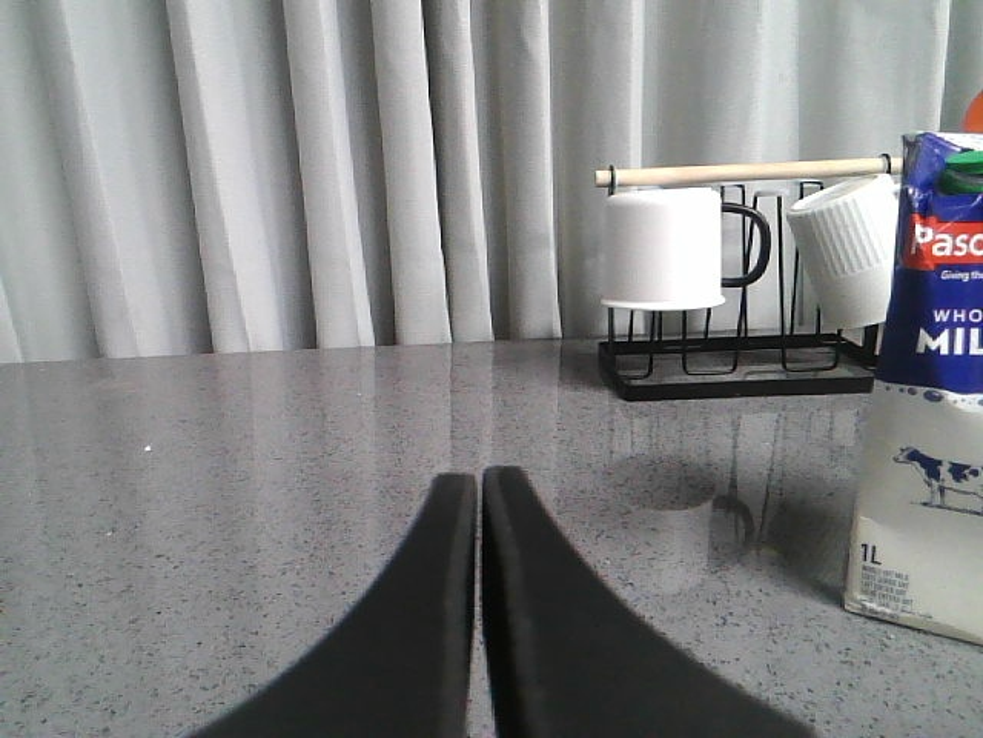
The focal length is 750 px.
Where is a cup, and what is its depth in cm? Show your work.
Pixel: (661, 254)
Endpoints: (686, 188), (686, 308)
Size in the image = 308 - 188 = 120 px
True size ≈ 8.7 cm
Distance from the camera = focal length · true size / size in the image = 750 · 8.7 / 120 = 54.4 cm
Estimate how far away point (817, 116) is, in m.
0.773
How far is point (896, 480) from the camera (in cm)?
30.3
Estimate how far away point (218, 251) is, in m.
0.733
